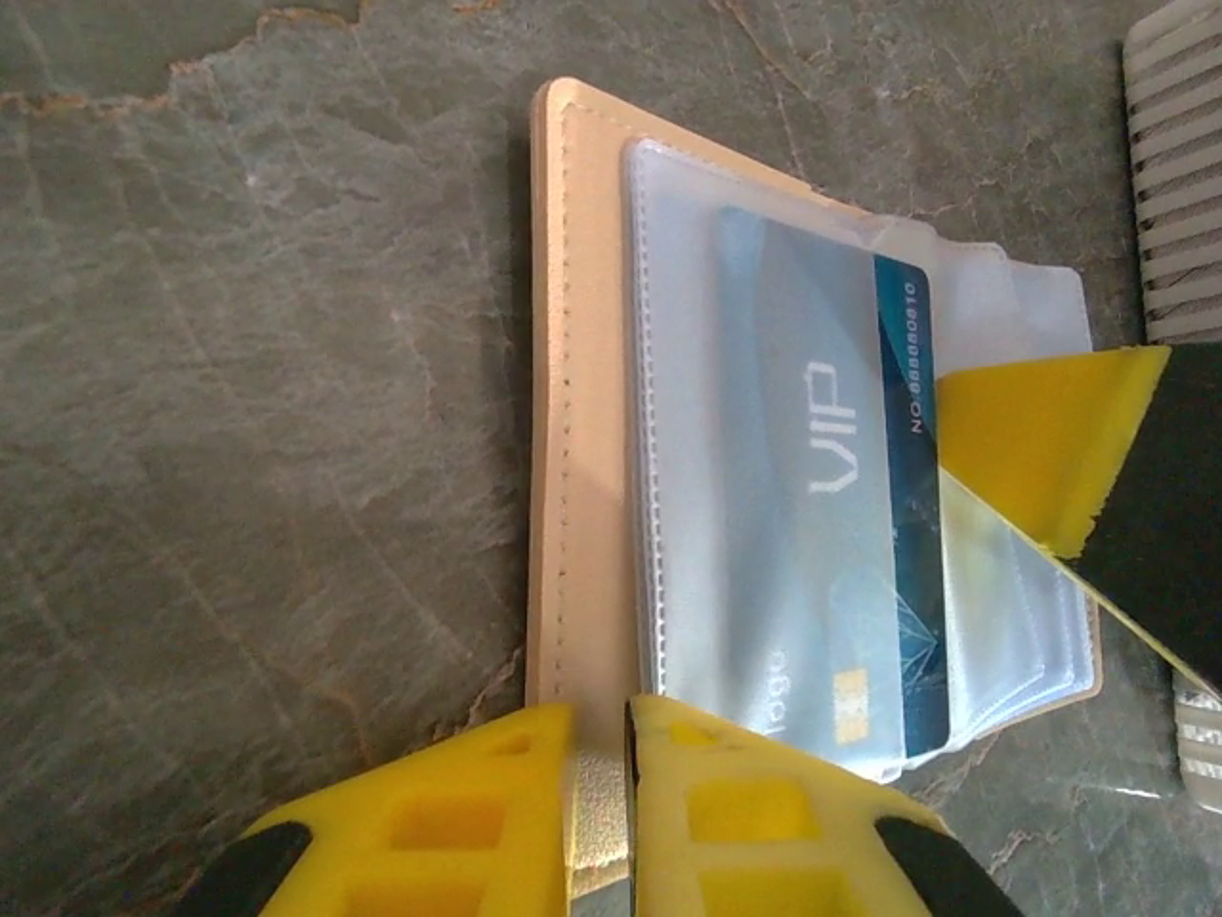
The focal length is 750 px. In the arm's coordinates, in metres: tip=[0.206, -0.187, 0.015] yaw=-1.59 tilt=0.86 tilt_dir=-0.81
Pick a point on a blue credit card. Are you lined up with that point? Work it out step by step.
Blue credit card: pixel (821, 480)
Spot straight below the gripper: (606, 736)
Error right in the image ~ 0.037 m
Error up in the image ~ 0.033 m
Image right, in the arm's axes = (cos(yaw), sin(yaw)) = (cos(-1.59), sin(-1.59)) = (-0.019, -1.000)
Image up, in the arm's axes = (-sin(yaw), cos(yaw)) = (1.000, -0.019)
Move = error right * image right + error up * image up = 0.037 * (-0.019, -1.000) + 0.033 * (1.000, -0.019) = (0.032, -0.038) m
Goal = tip + move = (0.206, -0.187) + (0.032, -0.038) = (0.238, -0.225) m
Length of the move = sqrt(0.032**2 + (-0.038)**2) = 0.050 m
Lined up (within 0.02 m)? 0.050 >= 0.02, so no
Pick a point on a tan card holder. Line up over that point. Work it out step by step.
Tan card holder: pixel (583, 383)
Spot straight below the gripper: (606, 736)
Error right in the image ~ -0.004 m
Error up in the image ~ 0.044 m
Image right, in the arm's axes = (cos(yaw), sin(yaw)) = (cos(-1.59), sin(-1.59)) = (-0.019, -1.000)
Image up, in the arm's axes = (-sin(yaw), cos(yaw)) = (1.000, -0.019)
Move = error right * image right + error up * image up = -0.004 * (-0.019, -1.000) + 0.044 * (1.000, -0.019) = (0.044, 0.003) m
Goal = tip + move = (0.206, -0.187) + (0.044, 0.003) = (0.250, -0.184) m
Length of the move = sqrt(0.044**2 + 0.003**2) = 0.044 m
Already lined up (within 0.02 m)? 0.044 >= 0.02, so no
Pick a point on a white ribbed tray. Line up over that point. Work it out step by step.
White ribbed tray: pixel (1175, 115)
Spot straight below the gripper: (606, 736)
Error right in the image ~ 0.212 m
Error up in the image ~ 0.152 m
Image right, in the arm's axes = (cos(yaw), sin(yaw)) = (cos(-1.59), sin(-1.59)) = (-0.019, -1.000)
Image up, in the arm's axes = (-sin(yaw), cos(yaw)) = (1.000, -0.019)
Move = error right * image right + error up * image up = 0.212 * (-0.019, -1.000) + 0.152 * (1.000, -0.019) = (0.148, -0.215) m
Goal = tip + move = (0.206, -0.187) + (0.148, -0.215) = (0.354, -0.402) m
Length of the move = sqrt(0.148**2 + (-0.215)**2) = 0.261 m
Already lined up (within 0.02 m)? 0.261 >= 0.02, so no
